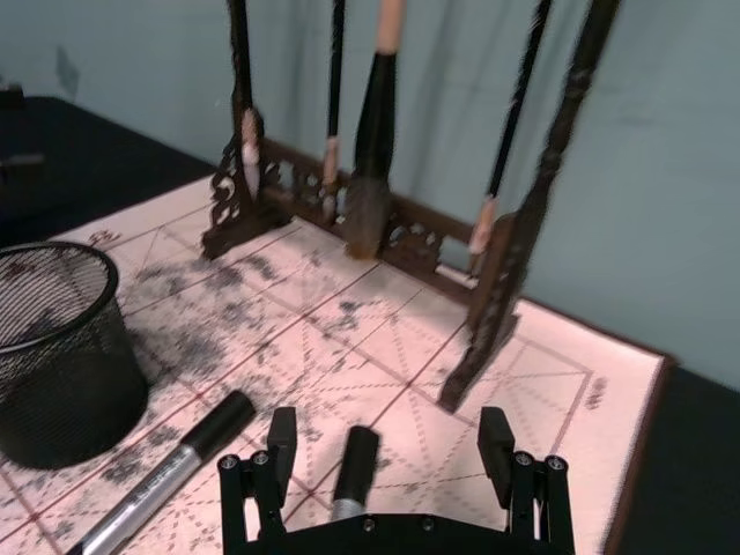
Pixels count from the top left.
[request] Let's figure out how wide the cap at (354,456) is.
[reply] approx. 1.9 cm
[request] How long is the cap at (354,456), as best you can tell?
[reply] approx. 4.3 cm
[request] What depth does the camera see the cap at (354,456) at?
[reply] approx. 26.0 cm
